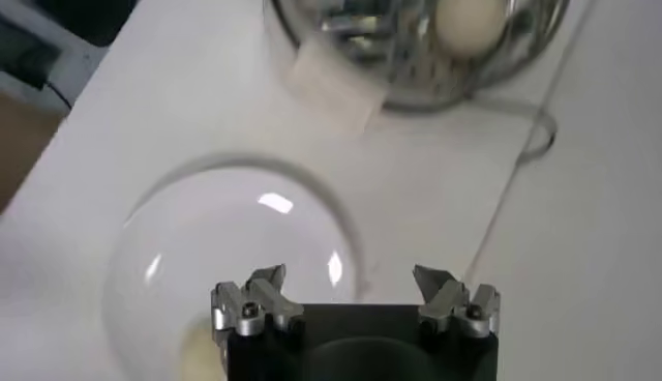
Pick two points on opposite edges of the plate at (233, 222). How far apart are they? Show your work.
True size ≈ 31.0 cm
Opposite edges: (102, 311), (332, 211)
Apparent size = √((332 - 102)² + (311 - 211)²) = 251 px
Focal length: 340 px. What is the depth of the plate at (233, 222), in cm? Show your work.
Depth = focal length · true size / apparent size = 340 · 31.0 / 251 = 42.0 cm
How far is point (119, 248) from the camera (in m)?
0.411
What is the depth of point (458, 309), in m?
0.156
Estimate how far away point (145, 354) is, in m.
0.416
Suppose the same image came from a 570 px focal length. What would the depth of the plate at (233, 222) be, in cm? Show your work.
Depth = focal length · true size / apparent size = 570 · 31.0 / 251 = 70.4 cm
